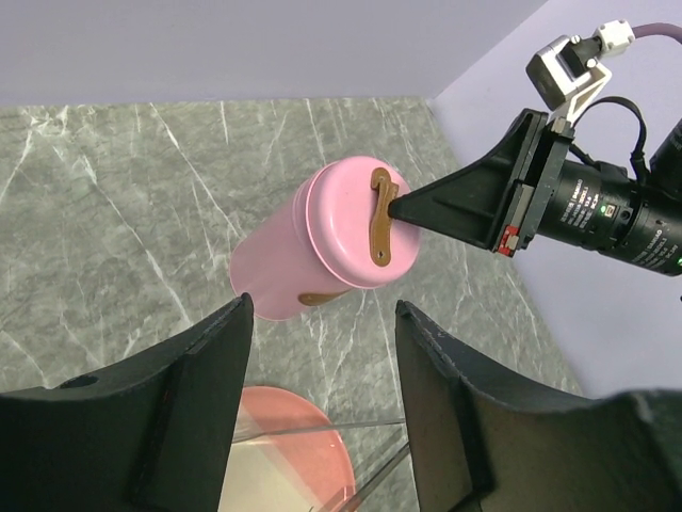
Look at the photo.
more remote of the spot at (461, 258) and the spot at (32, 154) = The spot at (461, 258).
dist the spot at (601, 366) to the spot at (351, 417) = 60.5 cm.
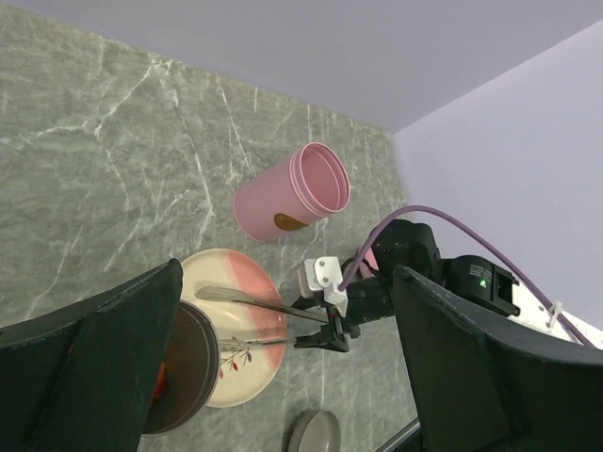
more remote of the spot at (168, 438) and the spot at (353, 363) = The spot at (353, 363).
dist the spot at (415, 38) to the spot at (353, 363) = 62.5 cm.
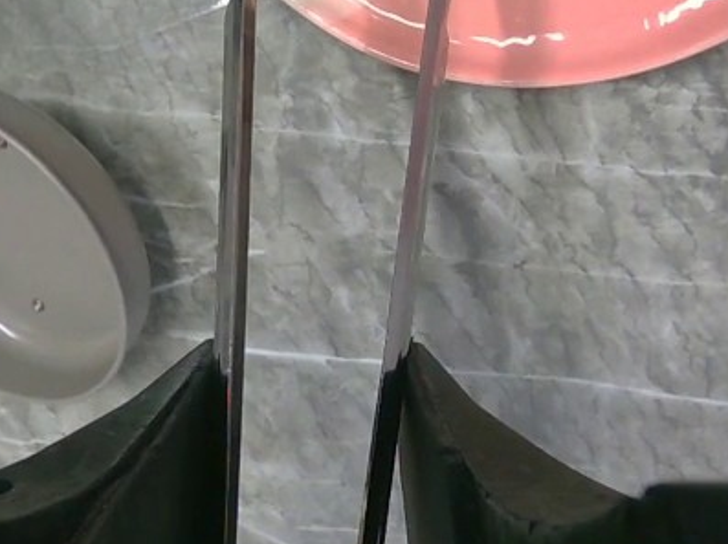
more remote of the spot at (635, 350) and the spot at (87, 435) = The spot at (635, 350).
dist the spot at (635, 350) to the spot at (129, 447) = 19.0 cm.
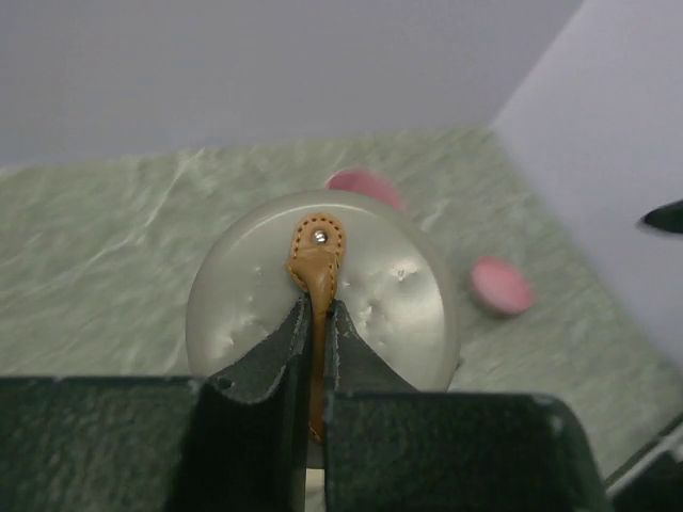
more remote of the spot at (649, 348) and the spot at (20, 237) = The spot at (649, 348).
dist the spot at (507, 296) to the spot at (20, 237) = 72.0 cm.
